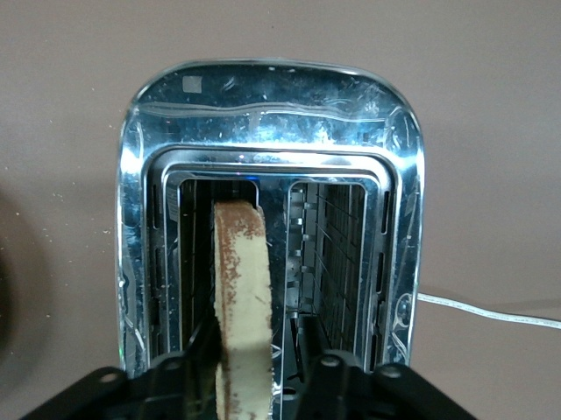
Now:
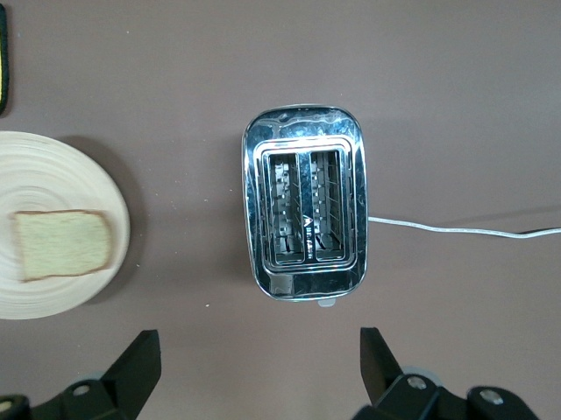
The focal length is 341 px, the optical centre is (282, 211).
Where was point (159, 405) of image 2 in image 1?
out of view
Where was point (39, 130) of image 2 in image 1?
out of view
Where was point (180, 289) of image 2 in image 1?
[53, 377]
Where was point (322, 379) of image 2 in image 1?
out of view
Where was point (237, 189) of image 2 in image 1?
hidden
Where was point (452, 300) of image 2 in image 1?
out of view
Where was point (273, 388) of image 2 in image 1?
out of view
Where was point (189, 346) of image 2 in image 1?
out of view
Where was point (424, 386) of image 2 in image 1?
on the gripper
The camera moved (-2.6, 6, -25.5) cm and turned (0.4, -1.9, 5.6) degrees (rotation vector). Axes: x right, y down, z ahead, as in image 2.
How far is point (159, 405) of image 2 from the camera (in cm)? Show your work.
Match in image 1: out of view, so can't triangulate
Depth by eye: about 64.7 cm
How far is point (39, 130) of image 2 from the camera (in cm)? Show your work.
Match in image 1: out of view, so can't triangulate
Depth by eye: about 58.1 cm
